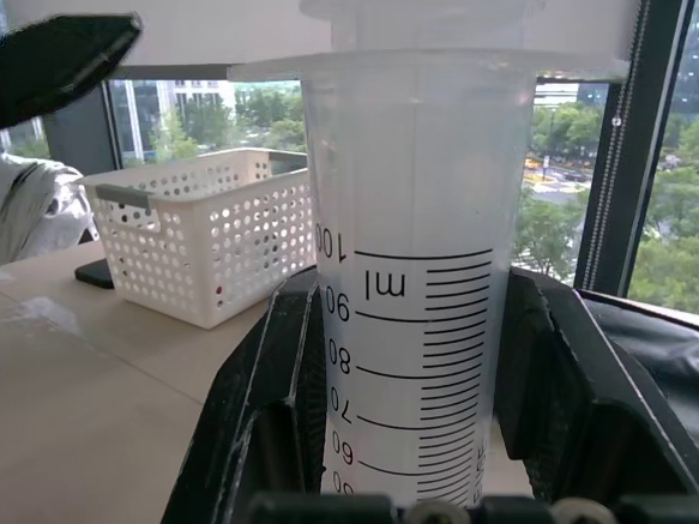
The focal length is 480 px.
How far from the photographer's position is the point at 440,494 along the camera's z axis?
0.087 m

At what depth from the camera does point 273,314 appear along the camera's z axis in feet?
0.252

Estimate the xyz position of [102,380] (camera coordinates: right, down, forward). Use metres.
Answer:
(-0.188, 0.090, 0.359)

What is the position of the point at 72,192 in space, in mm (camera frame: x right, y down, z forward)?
(-511, -128, 871)

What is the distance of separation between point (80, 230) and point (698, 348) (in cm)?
91.3

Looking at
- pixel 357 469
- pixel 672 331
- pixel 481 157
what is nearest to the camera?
pixel 481 157

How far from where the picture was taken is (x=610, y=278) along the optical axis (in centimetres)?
56.0

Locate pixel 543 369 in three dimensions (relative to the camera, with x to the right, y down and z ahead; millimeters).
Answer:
(29, 16, 70)

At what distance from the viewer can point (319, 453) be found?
7.5 centimetres

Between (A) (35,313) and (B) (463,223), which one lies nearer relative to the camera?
(B) (463,223)

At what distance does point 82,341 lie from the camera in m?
0.408

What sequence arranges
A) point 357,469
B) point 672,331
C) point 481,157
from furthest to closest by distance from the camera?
point 672,331, point 357,469, point 481,157

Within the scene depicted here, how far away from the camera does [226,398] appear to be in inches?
2.40

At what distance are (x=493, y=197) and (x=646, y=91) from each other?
514mm

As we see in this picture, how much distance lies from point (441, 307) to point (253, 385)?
0.030 meters

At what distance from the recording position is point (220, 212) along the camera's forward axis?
37.0 cm

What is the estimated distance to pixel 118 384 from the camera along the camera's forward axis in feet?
1.162

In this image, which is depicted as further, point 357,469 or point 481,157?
point 357,469

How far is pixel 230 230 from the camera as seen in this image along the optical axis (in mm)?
381

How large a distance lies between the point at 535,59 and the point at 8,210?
1.048 meters

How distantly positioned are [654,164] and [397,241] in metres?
0.546

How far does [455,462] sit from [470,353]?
0.077 feet

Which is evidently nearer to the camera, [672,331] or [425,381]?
[425,381]
